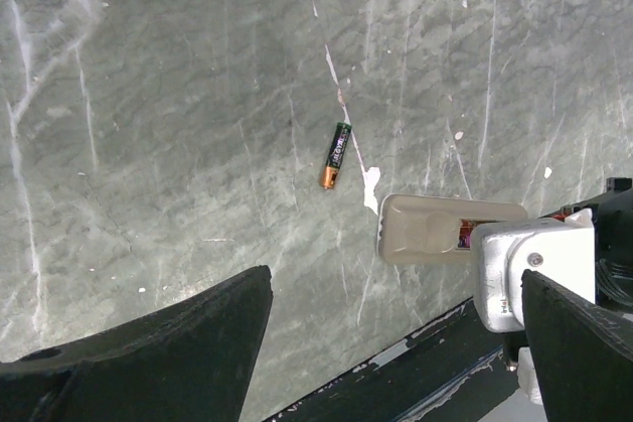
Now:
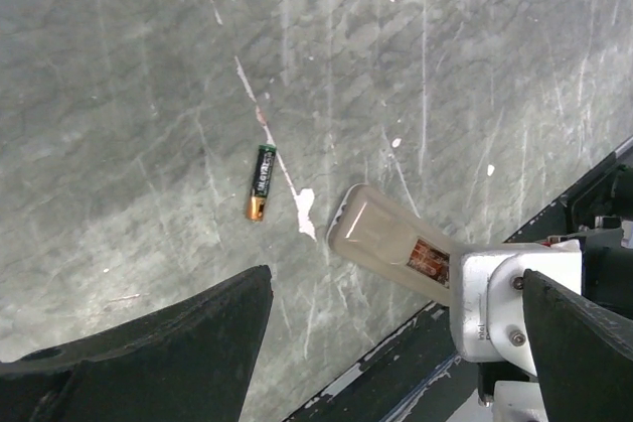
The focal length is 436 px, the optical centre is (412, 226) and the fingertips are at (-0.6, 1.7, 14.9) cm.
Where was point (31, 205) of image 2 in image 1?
[156, 151]
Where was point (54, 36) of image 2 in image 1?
[190, 18]
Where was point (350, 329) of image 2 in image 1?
[401, 304]
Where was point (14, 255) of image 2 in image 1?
[139, 190]
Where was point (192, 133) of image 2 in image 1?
[284, 106]
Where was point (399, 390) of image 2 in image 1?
[441, 374]
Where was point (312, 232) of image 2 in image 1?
[375, 207]
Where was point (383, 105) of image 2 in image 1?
[450, 99]
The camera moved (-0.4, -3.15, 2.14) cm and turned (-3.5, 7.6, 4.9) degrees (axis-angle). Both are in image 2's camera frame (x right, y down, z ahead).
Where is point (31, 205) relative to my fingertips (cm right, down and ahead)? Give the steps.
Same point in image 1: (156, 151)
Lens distortion: small
Corrected for the turn = (156, 151) rotated by (3.5, -7.6, -4.9) degrees = (60, 142)
Parallax in y = 142 - 205 = -63 px
Pixels from centre = 142 - 226 = -84 px
Depth = (focal length × move down - pixels from centre × move ahead) / parallax = (436 × (-3.15) - (-84) × 2.14) / (-63) = (-1373.4 - (-179.76)) / (-63) = -1193.64 / (-63) = 18.9 cm
Right of the camera ≈ -16.8 cm
Down from the camera ≈ -0.9 cm
From the fingertips = (right, down, depth) - fingertips = (-16.8, -0.9, 18.9) - (-0.6, 1.7, 14.9) = (-16.2, -2.6, 4.0) cm
Between the fingers? no
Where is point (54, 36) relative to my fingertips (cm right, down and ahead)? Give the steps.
Same point in image 1: (190, 18)
Lens distortion: small
Corrected for the turn = (190, 18) rotated by (3.5, -7.6, -4.9) degrees = (81, -11)
Parallax in y = -11 - 36 = -47 px
Pixels from centre = -11 - 226 = -237 px
Depth = (focal length × move down - pixels from centre × move ahead) / parallax = (436 × (-3.15) - (-237) × 2.14) / (-47) = (-1373.4 - (-507.18)) / (-47) = -866.22 / (-47) = 18.4 cm
Right of the camera ≈ -15.3 cm
Down from the camera ≈ -8.1 cm
From the fingertips = (right, down, depth) - fingertips = (-15.3, -8.1, 18.4) - (-0.6, 1.7, 14.9) = (-14.7, -9.8, 3.5) cm
Between the fingers? no
